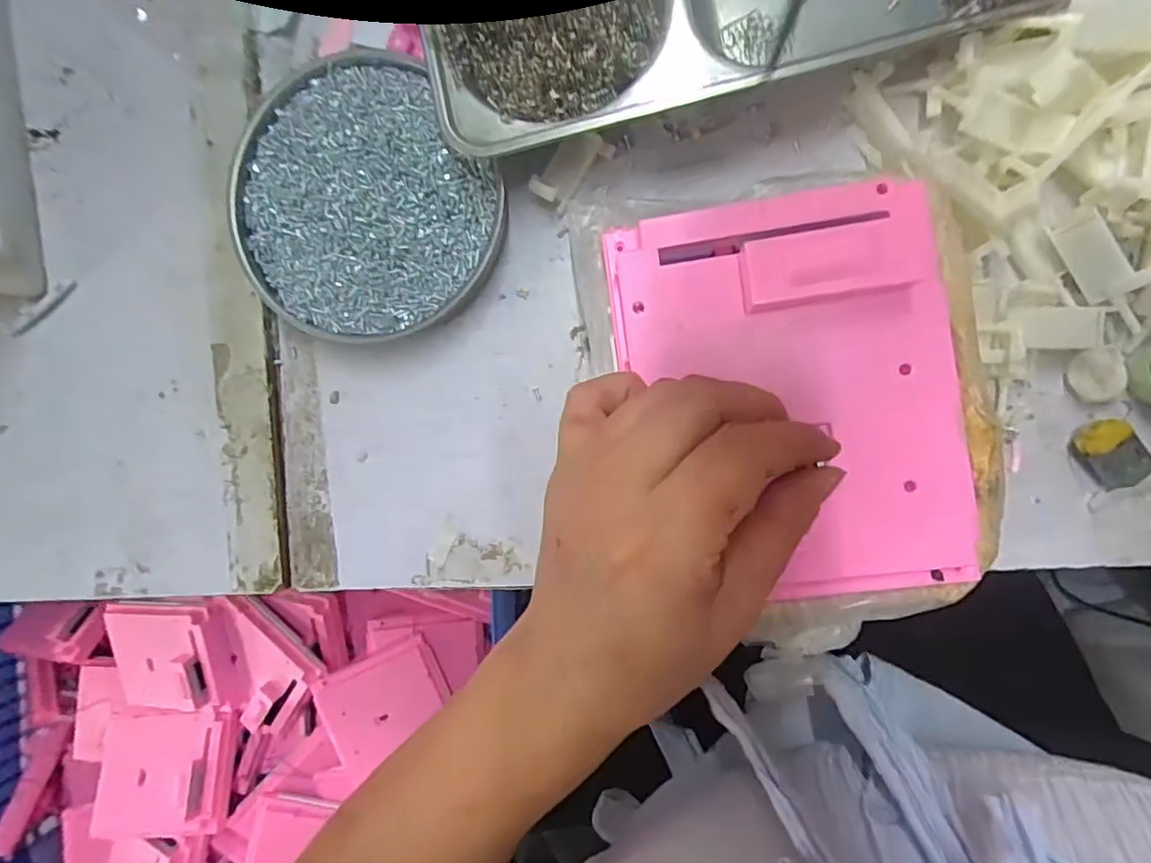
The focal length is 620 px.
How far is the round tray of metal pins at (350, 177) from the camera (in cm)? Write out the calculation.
Edges: (366, 48), (366, 342)
Physical span ~ 14.7 cm
Span in the image = 342 - 48 = 294 px
Distance = focal length * physical span / span in the image = 620 * 14.7 / 294 = 31.0 cm
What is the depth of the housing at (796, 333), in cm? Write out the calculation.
Edges: (762, 199), (822, 596)
Physical span ~ 15.9 cm
Span in the image = sqrt((822 - 762)**2 + (596 - 199)**2) = 402 px
Distance = focal length * physical span / span in the image = 620 * 15.9 / 402 = 24.5 cm
